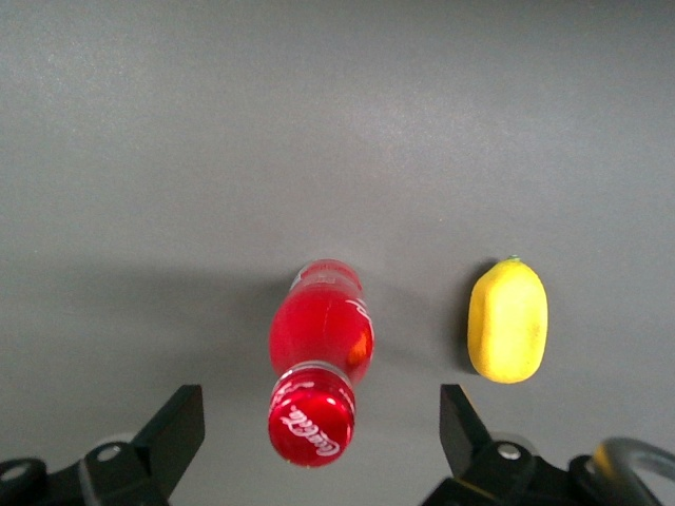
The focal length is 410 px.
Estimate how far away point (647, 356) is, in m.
0.323
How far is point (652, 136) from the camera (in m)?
0.301
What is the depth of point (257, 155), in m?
0.293
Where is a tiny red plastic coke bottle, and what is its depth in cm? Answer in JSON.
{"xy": [322, 339], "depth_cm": 16.0}
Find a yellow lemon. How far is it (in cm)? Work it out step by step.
Pixel: (507, 306)
Opposite edges: (507, 258), (507, 383)
Apparent span = 383 - 258 = 125 px
Actual span: about 8.6 cm
Depth = focal length * actual span / apparent span = 410 * 8.6 / 125 = 28.2 cm
